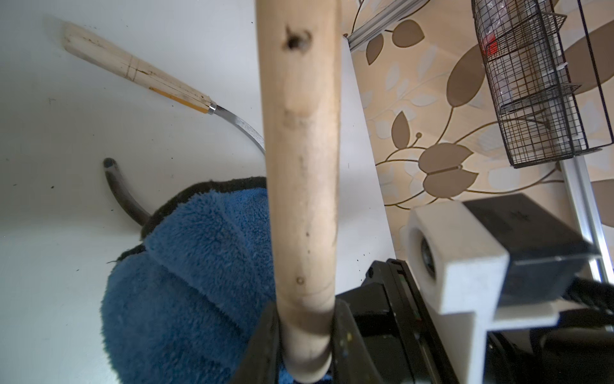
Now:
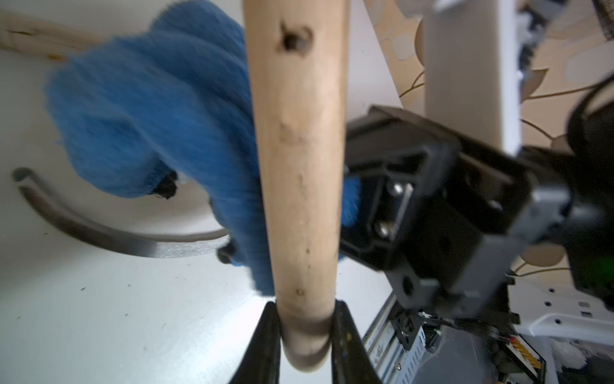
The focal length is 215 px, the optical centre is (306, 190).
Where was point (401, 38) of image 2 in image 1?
[382, 123]
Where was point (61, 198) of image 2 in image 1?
[130, 186]
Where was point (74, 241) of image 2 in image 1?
[129, 221]
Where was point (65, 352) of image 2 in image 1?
[102, 307]
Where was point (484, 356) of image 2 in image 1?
out of view
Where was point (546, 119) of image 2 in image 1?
hidden
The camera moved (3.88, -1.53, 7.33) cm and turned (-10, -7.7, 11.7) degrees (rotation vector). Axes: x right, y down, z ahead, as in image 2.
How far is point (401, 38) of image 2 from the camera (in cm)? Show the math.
In image 1: (382, 123)
Lens distortion: small, but non-square pixels can throw off triangulation
Depth ~ 56.5 cm
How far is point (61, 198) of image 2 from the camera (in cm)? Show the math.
In image 1: (130, 186)
Lens distortion: small
Without the rotation = (130, 186) rotated by (10, 7.7, -11.7) degrees = (172, 181)
Shift in x = 172 - 61 = 111 px
Pixels from centre = 172 - 306 = -134 px
Depth = (focal length * move right - pixels from centre * move ahead) / shift = (215 * 3.88 - (-134) * 7.33) / 111 = (834.2 - (-982.22)) / 111 = 1816.42 / 111 = 16.4 cm
